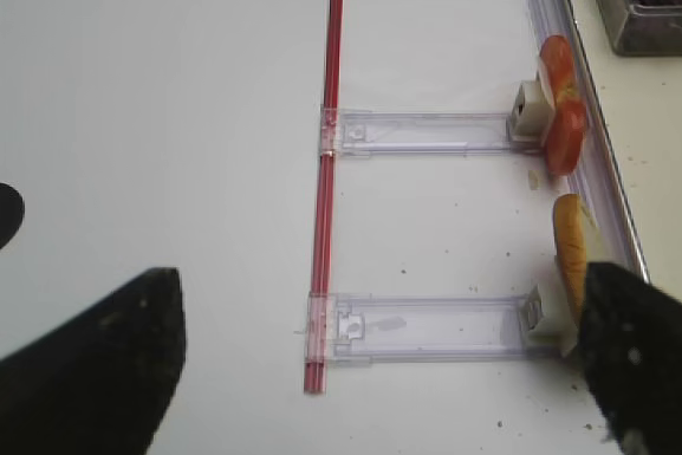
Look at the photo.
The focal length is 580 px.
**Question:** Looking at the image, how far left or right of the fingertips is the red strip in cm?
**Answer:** 3.5 to the left

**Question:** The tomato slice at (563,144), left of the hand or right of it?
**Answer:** right

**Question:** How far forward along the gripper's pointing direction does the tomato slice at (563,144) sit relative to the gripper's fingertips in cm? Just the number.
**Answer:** 22.6

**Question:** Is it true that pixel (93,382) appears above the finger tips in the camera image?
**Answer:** no

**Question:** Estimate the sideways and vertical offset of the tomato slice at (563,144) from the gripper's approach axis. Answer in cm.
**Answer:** 11.1 to the right and 4.2 down

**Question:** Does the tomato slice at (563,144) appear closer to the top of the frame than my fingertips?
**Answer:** yes

